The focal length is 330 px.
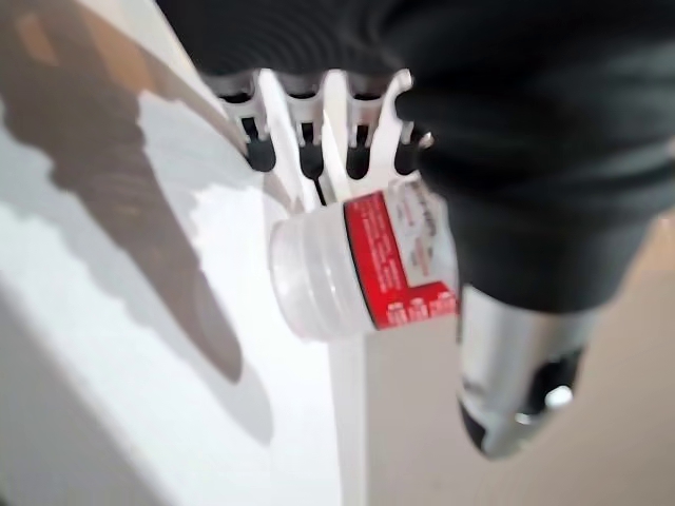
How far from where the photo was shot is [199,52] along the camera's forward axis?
7.7cm

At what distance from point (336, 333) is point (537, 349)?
141 millimetres

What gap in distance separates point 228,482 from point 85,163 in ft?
0.36

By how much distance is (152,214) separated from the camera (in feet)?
0.34

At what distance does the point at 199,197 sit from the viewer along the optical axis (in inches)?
5.18

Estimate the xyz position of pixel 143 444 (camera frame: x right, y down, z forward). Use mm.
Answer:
(-52, 45, 86)

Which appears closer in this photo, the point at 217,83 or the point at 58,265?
the point at 58,265

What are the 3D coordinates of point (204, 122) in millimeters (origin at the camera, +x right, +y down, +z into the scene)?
(-62, -66, 147)

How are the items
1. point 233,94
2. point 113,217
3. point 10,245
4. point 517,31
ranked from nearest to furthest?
point 517,31 → point 10,245 → point 113,217 → point 233,94

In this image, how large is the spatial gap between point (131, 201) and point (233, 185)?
0.220 ft

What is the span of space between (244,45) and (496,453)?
0.400ft

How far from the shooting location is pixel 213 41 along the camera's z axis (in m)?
0.07

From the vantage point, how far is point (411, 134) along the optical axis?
16.4cm

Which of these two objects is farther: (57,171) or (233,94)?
(233,94)

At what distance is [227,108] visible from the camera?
0.14m

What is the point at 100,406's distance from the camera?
77mm

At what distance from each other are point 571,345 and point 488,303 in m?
0.02

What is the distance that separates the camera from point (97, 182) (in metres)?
0.09

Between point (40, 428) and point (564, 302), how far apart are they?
0.10 meters

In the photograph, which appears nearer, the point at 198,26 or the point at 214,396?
the point at 198,26

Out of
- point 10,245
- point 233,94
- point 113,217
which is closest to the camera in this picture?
point 10,245

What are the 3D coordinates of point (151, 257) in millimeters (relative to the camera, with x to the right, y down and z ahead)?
(-59, -4, 101)

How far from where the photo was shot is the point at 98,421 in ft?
0.25
